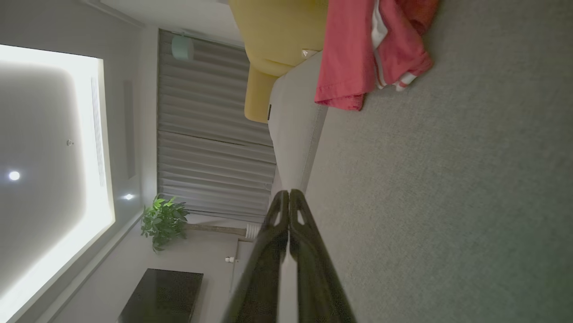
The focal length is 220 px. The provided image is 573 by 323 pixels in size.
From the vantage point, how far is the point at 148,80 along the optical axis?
11.160 ft

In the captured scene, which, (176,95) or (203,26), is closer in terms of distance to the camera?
(203,26)

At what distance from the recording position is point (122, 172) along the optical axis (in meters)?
3.360

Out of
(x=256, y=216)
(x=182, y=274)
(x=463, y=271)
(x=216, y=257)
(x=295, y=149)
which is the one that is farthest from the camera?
(x=256, y=216)

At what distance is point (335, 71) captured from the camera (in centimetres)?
25.8

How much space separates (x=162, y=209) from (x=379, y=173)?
3.816 metres

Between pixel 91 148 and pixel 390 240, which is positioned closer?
pixel 390 240

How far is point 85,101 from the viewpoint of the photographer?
7.601 ft

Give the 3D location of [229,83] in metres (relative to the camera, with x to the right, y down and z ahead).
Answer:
(-0.927, -1.563, 3.572)

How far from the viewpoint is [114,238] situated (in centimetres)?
324.3

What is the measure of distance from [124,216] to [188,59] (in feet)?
8.857

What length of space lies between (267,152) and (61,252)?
3.022 metres

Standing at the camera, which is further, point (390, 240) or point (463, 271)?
point (390, 240)

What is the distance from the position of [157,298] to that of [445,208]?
3102 millimetres

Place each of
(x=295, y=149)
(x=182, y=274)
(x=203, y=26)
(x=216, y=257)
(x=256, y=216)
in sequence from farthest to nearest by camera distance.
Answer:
(x=256, y=216)
(x=216, y=257)
(x=182, y=274)
(x=203, y=26)
(x=295, y=149)

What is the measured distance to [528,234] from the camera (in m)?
0.098

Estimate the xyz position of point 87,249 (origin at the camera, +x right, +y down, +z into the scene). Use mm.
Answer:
(-2524, 887, 2703)

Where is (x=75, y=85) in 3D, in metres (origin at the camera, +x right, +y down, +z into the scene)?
(-2.157, -0.952, 2.149)

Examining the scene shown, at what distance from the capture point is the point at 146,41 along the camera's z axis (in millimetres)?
3213

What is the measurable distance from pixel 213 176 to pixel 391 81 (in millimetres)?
4188

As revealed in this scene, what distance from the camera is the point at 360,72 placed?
199 millimetres

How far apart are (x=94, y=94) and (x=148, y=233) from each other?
2.011 m

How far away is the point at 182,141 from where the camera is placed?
12.571 feet
